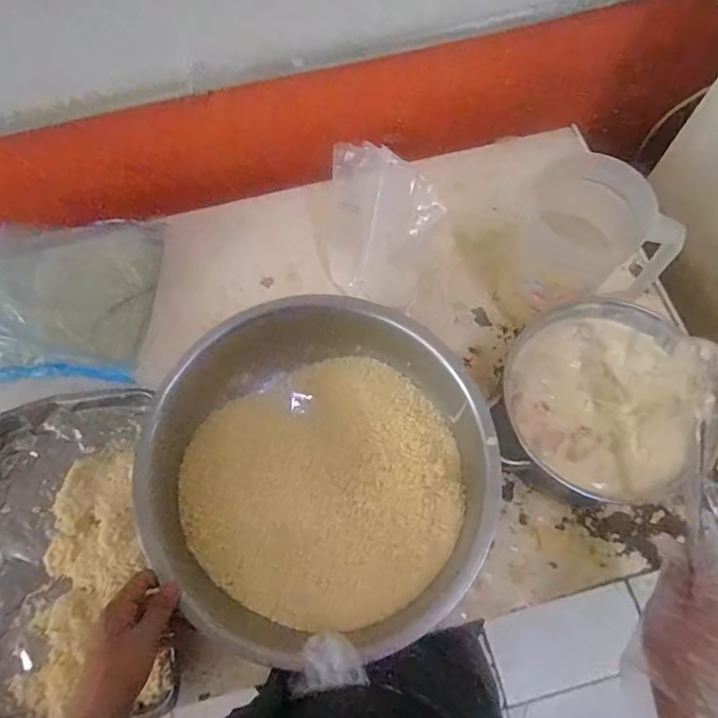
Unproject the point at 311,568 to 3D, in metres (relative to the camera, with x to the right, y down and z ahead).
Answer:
(-0.054, 0.236, 0.600)

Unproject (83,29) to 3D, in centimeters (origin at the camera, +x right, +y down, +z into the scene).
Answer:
(-34.2, -41.0, 64.9)

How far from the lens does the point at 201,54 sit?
70.3 cm

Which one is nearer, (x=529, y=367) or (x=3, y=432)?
(x=529, y=367)

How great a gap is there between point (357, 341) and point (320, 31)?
43.8cm

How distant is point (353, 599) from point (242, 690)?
0.643ft

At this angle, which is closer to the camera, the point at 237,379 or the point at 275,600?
the point at 275,600

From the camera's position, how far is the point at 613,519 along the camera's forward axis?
668 millimetres

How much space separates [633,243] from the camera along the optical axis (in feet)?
1.95

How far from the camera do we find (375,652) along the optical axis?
0.51 meters

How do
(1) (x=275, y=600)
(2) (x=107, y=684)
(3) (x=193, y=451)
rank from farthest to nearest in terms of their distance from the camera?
1. (3) (x=193, y=451)
2. (1) (x=275, y=600)
3. (2) (x=107, y=684)

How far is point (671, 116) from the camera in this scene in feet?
3.00

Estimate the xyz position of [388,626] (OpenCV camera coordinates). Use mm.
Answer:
(30, 269, 539)

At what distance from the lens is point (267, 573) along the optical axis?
1.978ft

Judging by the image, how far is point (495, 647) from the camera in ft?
4.57

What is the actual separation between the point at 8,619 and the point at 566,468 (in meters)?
0.69

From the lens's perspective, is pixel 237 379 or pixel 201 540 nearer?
pixel 201 540

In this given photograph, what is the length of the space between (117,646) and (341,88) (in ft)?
2.68

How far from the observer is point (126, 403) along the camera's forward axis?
0.72 m

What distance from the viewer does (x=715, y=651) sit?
42.9 centimetres

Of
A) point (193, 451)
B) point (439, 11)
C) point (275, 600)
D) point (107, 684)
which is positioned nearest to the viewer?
point (107, 684)

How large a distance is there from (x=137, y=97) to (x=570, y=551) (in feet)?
2.75

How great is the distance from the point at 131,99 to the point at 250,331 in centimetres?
37.6
